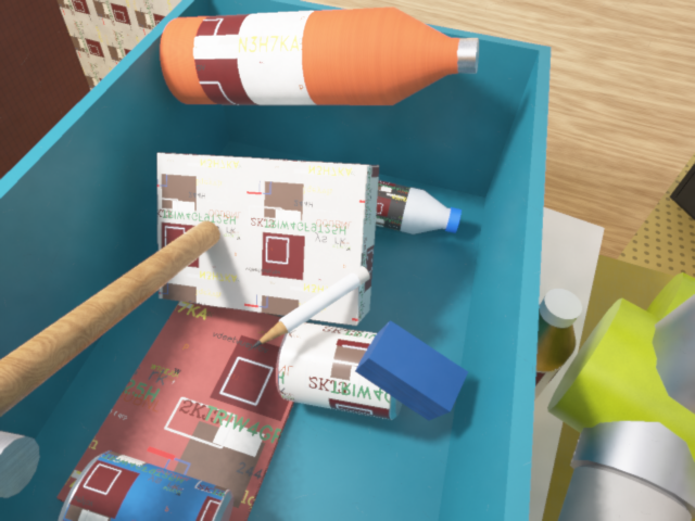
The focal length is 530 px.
Q1. So how far away from us is the bottle at (308, 58) in this picture in m? Format: JSON
A1. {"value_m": 0.488}

Q2. What distance is the marker at (316, 305) from the camera at in m? Format: JSON
A2. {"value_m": 0.450}

Q3. Need depth of the can at (330, 371) from the camera. [m] Format: JSON
A3. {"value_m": 0.457}

